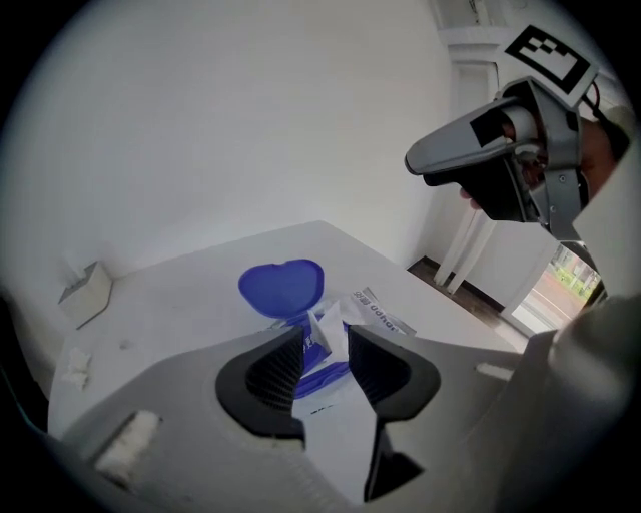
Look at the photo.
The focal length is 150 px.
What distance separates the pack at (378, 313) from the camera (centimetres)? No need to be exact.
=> Roughly 18 centimetres.
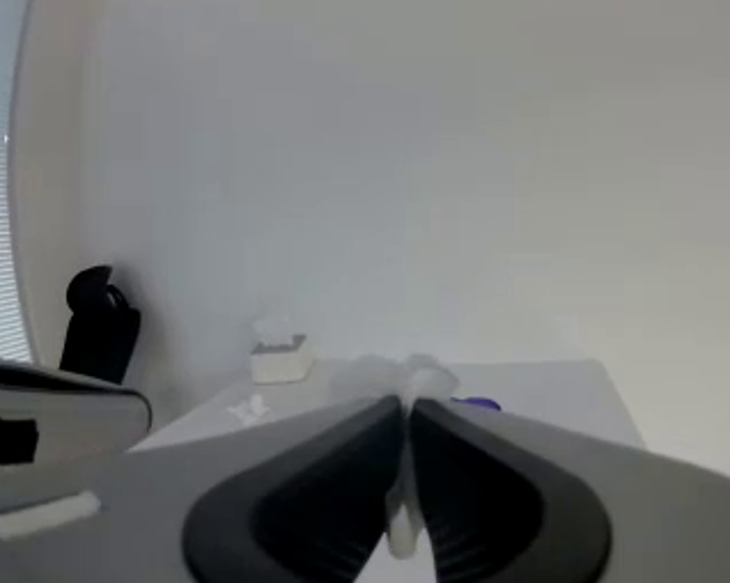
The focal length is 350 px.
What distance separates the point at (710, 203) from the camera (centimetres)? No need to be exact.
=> Roughly 46 centimetres.
